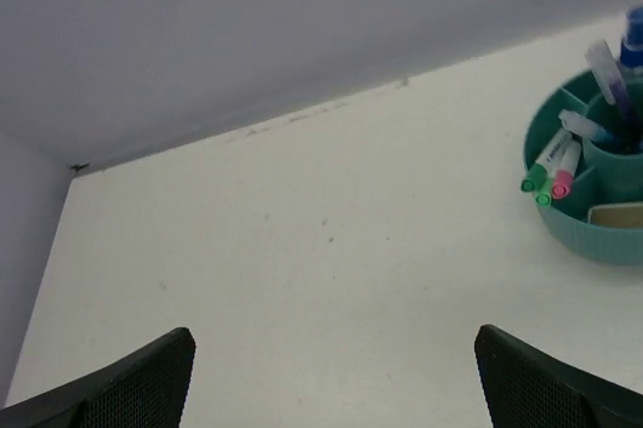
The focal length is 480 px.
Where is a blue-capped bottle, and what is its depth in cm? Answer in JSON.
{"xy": [641, 61], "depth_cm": 32.4}
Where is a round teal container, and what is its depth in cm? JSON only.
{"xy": [609, 176], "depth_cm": 34.2}
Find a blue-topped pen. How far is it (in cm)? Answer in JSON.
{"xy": [601, 60], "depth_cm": 31.5}
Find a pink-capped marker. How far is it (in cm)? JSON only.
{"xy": [568, 164], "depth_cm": 35.9}
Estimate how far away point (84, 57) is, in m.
0.646
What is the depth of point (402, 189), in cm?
53.4
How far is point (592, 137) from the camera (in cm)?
32.7
